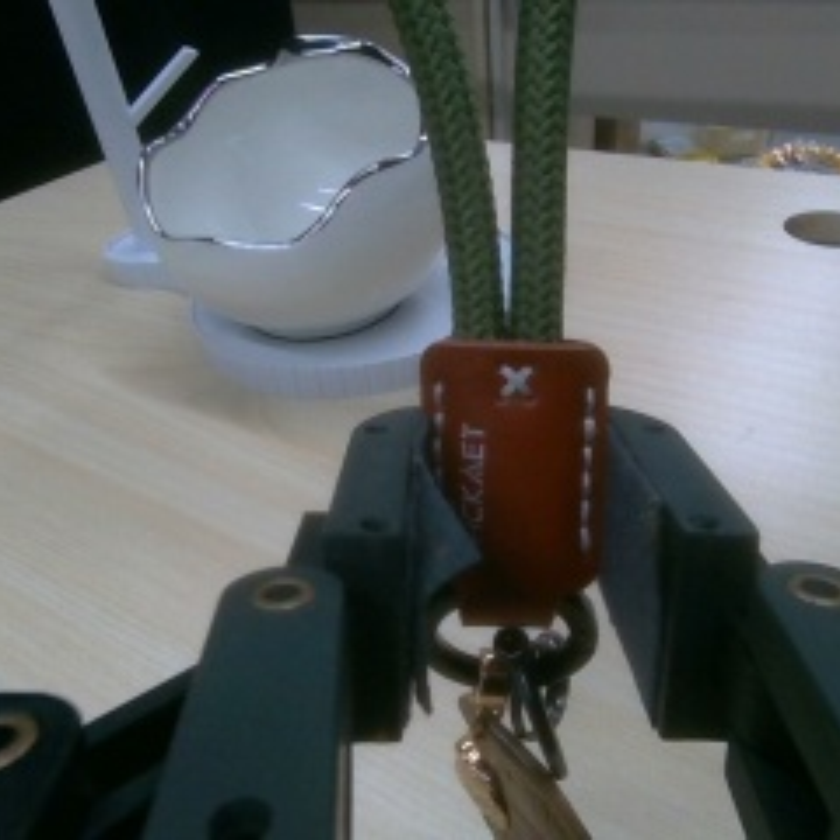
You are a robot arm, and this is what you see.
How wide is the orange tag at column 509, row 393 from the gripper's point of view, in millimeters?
19 mm
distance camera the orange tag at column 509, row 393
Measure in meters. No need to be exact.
0.09 m
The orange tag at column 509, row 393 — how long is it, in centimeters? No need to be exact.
3 cm
